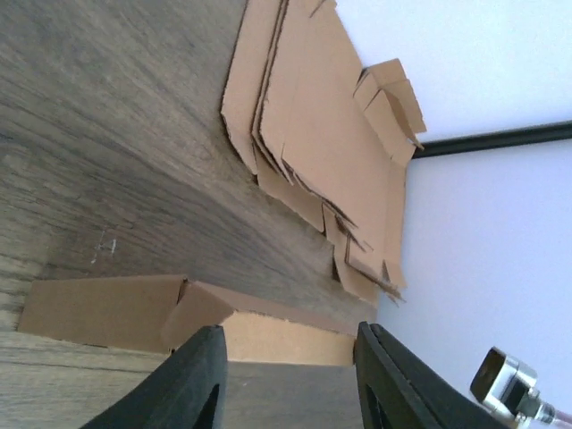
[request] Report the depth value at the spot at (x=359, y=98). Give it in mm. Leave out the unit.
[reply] 692
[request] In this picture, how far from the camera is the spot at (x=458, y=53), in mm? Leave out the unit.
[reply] 614
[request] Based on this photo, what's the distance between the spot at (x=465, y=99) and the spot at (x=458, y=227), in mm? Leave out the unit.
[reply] 277
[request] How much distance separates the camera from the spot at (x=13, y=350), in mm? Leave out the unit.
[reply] 200
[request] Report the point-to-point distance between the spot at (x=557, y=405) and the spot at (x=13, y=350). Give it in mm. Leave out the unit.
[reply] 770
